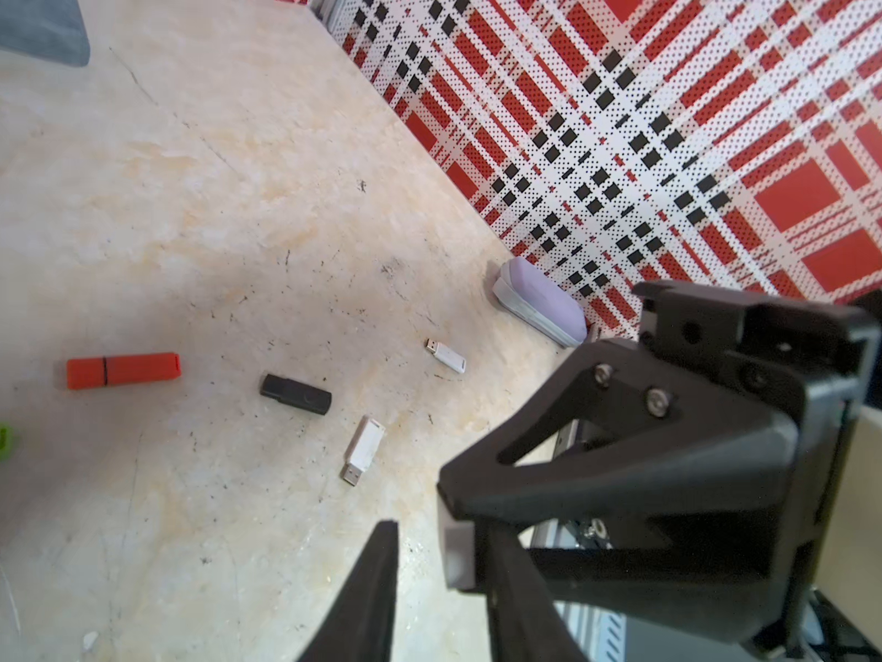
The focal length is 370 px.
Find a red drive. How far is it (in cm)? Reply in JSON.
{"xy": [124, 368], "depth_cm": 23.6}
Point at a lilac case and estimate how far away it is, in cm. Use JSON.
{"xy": [541, 302], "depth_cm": 54.8}
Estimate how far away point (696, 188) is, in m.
0.56
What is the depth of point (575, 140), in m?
0.60
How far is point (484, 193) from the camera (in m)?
0.71
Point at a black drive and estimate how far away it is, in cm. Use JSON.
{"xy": [295, 394], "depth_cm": 29.5}
